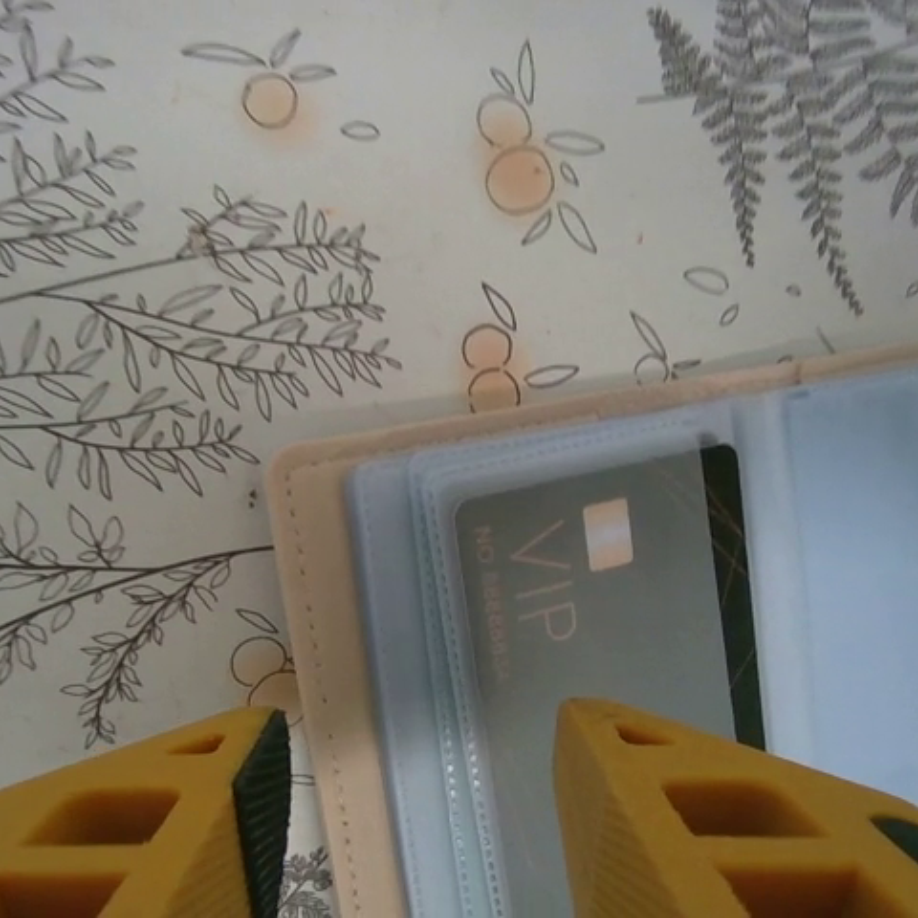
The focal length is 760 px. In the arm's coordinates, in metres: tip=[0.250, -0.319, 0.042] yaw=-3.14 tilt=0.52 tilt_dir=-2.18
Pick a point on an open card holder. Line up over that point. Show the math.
Open card holder: at (892, 555)
Going straight down, the gripper lands at: (361, 669)
Error right in the picture ≈ 0.110 m
Error up in the picture ≈ 0.012 m
Picture right, in the arm's axes = (cos(yaw), sin(yaw)) = (cos(-3.14), sin(-3.14)) = (-1.000, -0.002)
Picture up, in the arm's axes = (-sin(yaw), cos(yaw)) = (0.002, -1.000)
Move = error right × picture right + error up × picture up = 0.110 × (-1.000, -0.002) + 0.012 × (0.002, -1.000) = (-0.110, -0.012) m
Target = tip + move = (0.250, -0.319) + (-0.110, -0.012) = (0.140, -0.331) m
Length of the move = √((-0.110)² + (-0.012)²) = 0.111 m
Lined up before moving (within 0.02 m)? 0.111 ≥ 0.02, so no
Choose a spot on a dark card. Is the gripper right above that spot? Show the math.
Dark card: at (595, 574)
Going straight down, the gripper lands at: (361, 669)
Error right in the picture ≈ 0.041 m
Error up in the picture ≈ 0.013 m
Picture right, in the arm's axes = (cos(yaw), sin(yaw)) = (cos(-3.14), sin(-3.14)) = (-1.000, -0.002)
Picture up, in the arm's axes = (-sin(yaw), cos(yaw)) = (0.002, -1.000)
Move = error right × picture right + error up × picture up = 0.041 × (-1.000, -0.002) + 0.013 × (0.002, -1.000) = (-0.041, -0.013) m
Target = tip + move = (0.250, -0.319) + (-0.041, -0.013) = (0.209, -0.332) m
Length of the move = √((-0.041)² + (-0.013)²) = 0.043 m
Lined up (within 0.02 m)? 0.043 ≥ 0.02, so no
